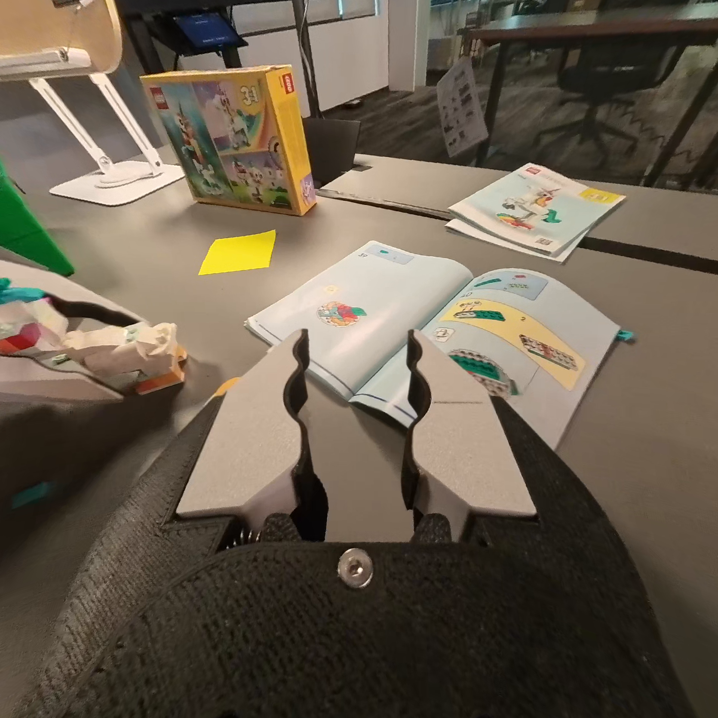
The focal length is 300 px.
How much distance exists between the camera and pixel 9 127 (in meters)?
1.85

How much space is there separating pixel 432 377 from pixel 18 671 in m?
0.22

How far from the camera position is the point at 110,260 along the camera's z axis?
0.37 m

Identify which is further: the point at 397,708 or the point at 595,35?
the point at 595,35

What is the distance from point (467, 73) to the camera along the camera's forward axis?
175.8cm

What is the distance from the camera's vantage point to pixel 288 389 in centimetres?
9.7

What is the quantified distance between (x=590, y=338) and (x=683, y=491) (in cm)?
10.2

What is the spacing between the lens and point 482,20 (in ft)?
14.01

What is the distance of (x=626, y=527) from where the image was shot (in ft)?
0.48

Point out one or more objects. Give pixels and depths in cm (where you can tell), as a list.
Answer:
- open instruction booklet [427,330]
- white stand [116,171]: 57.9 cm

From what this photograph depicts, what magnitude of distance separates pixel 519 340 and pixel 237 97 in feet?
1.24

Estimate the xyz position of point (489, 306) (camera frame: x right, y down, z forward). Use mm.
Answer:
(96, -39, 221)

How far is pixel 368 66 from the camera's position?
3939 mm

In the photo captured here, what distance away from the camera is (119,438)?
0.664 feet

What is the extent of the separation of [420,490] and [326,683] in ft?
0.13

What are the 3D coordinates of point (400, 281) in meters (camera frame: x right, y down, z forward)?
(0.039, -0.072, 0.280)

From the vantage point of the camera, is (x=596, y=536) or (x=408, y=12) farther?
(x=408, y=12)

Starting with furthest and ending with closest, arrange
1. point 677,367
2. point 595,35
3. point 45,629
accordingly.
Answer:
point 595,35, point 677,367, point 45,629
